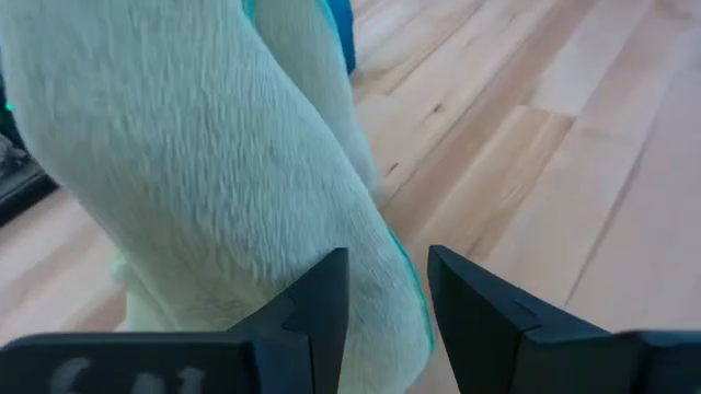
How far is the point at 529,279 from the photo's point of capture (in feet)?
0.621

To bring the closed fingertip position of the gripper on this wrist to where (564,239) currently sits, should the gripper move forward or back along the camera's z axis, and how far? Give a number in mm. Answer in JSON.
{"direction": "forward", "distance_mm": 90}

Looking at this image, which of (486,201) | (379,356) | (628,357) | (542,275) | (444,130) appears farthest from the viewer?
(444,130)

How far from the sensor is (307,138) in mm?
105

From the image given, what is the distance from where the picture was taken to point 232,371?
36 mm

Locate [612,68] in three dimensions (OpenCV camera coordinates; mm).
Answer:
(211, -108, 286)

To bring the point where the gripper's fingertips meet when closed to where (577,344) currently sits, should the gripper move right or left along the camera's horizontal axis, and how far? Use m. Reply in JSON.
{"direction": "right", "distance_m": 0.019}

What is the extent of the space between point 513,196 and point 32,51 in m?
0.232

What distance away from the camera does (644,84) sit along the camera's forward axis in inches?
10.42

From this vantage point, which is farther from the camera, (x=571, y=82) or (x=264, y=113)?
(x=571, y=82)

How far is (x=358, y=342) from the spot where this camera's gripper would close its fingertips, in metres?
0.030

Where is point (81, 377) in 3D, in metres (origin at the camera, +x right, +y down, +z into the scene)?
(-0.028, 0.018, 0.036)

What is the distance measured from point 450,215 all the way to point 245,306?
0.508 feet

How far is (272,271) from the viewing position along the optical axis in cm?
10.5

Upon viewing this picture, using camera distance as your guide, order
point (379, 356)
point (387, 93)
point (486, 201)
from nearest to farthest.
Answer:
point (379, 356)
point (486, 201)
point (387, 93)

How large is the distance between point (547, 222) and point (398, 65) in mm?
231

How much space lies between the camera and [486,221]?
220 mm

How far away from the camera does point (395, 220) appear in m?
0.237

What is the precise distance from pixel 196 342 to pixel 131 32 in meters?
0.088

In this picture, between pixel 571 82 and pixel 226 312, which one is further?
pixel 571 82

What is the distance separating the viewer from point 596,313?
0.561 feet

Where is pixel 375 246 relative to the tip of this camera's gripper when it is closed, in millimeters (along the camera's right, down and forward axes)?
(-3, -4, 4)

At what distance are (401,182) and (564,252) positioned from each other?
11.2 cm

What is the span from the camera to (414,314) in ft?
0.402

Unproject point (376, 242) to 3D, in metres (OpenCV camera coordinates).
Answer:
(0.007, 0.013, 0.114)

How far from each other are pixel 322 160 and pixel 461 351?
64mm
